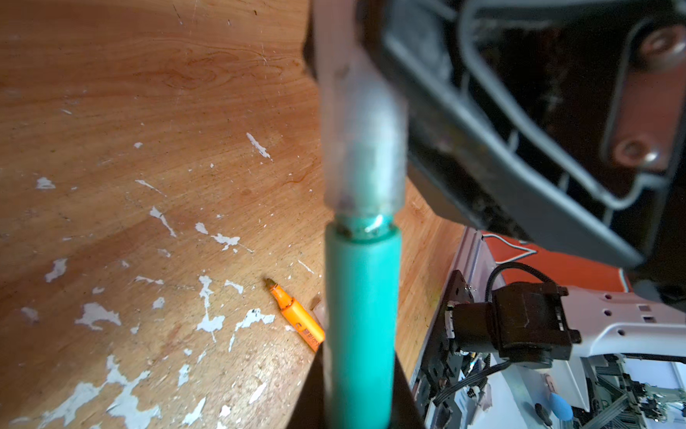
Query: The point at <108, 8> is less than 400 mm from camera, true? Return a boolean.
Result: true
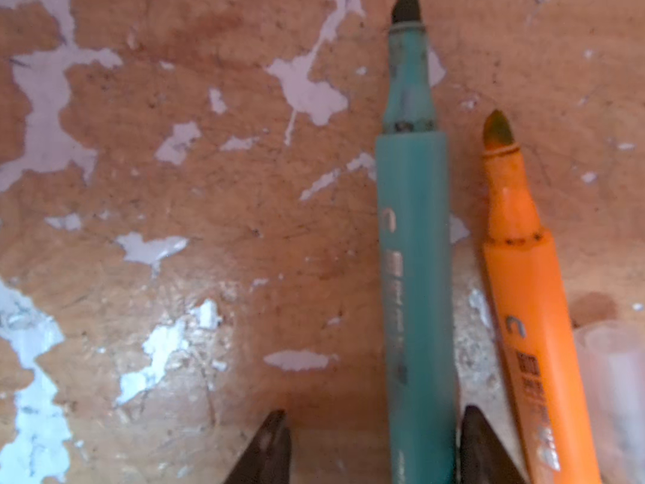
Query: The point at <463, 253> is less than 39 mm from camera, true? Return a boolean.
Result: false
